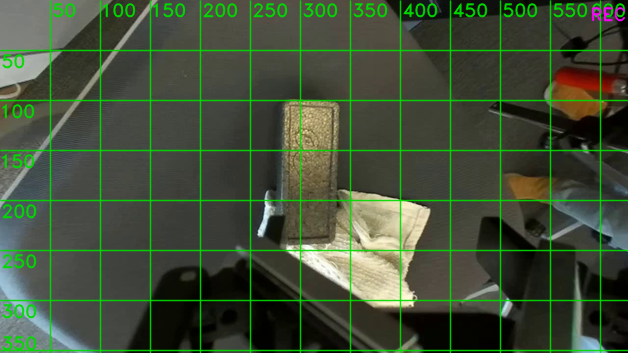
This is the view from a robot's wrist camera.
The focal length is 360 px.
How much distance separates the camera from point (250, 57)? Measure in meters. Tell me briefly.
Maybe 0.312m.
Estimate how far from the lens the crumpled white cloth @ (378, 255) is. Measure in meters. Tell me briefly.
0.348m from the camera.
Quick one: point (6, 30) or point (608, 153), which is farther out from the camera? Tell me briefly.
Point (6, 30) is the farther one.
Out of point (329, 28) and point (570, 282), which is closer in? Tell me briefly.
Looks like point (570, 282).
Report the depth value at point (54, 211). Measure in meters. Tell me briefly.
Close to 0.324m.
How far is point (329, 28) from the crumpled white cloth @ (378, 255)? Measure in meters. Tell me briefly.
Close to 0.215m.
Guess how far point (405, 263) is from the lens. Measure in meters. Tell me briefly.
I'd say 0.364m.
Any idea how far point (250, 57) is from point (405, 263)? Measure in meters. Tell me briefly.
I'd say 0.247m.
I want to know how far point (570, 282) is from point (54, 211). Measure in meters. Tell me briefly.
My estimate is 0.380m.
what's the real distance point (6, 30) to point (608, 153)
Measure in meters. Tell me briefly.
Roughly 0.930m.
